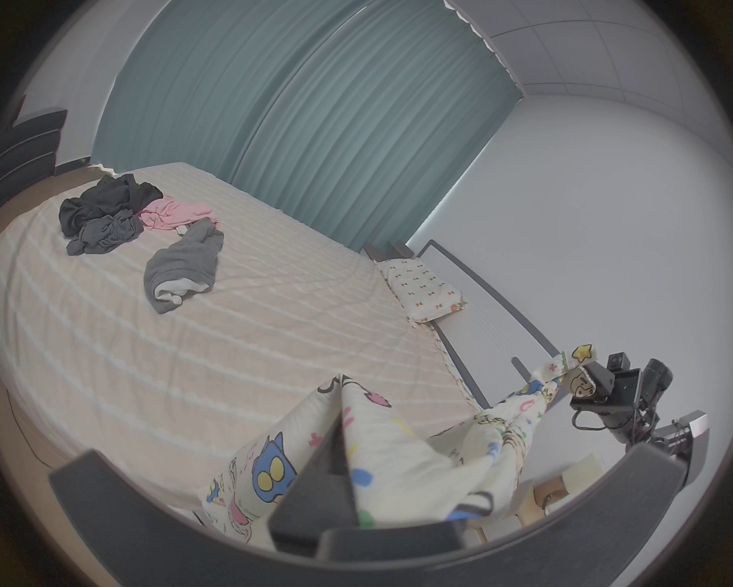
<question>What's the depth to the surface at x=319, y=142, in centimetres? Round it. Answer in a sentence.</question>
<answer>The camera is separated from the surface at x=319, y=142 by 127 cm.</answer>
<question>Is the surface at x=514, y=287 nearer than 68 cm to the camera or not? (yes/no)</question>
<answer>no</answer>
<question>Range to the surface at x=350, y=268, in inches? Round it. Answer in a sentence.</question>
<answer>The surface at x=350, y=268 has a depth from the camera of 46 in.</answer>
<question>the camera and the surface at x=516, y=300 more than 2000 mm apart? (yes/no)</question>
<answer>no</answer>
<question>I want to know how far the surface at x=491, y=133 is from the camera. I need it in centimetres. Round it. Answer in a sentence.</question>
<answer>The estimated depth of the surface at x=491, y=133 from the camera is 142 cm.</answer>
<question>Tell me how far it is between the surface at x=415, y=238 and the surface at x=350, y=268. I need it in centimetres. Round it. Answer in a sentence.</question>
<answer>The segment joining the surface at x=415, y=238 and the surface at x=350, y=268 has a length of 101 cm.</answer>
